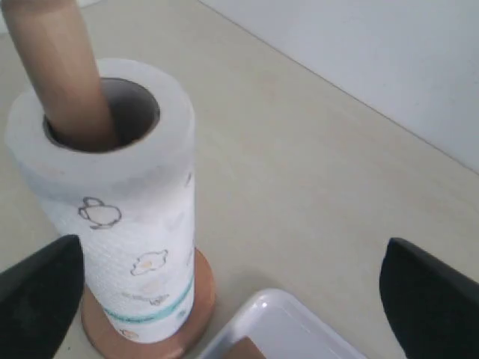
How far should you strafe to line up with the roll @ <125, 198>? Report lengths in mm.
Estimate: 42 mm to the left.

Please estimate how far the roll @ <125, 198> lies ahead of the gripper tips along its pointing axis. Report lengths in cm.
2.7 cm from the fingertips.

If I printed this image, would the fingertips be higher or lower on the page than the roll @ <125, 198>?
In the image, the fingertips appear lower than the roll @ <125, 198>.

